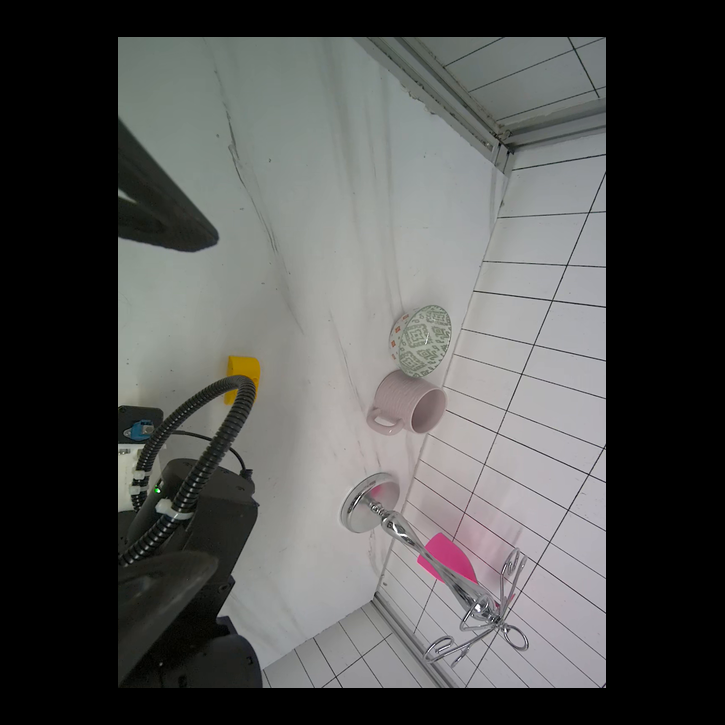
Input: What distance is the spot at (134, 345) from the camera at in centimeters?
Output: 29.1 centimetres.
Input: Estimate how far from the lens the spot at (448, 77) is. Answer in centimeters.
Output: 46.5 centimetres.
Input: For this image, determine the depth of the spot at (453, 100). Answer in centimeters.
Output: 44.4 centimetres.
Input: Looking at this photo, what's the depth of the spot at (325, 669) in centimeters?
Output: 61.4 centimetres.
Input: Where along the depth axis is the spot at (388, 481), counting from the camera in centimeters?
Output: 58.1 centimetres.
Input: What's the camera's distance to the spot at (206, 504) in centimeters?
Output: 15.3 centimetres.
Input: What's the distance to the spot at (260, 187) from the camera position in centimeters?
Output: 32.0 centimetres.
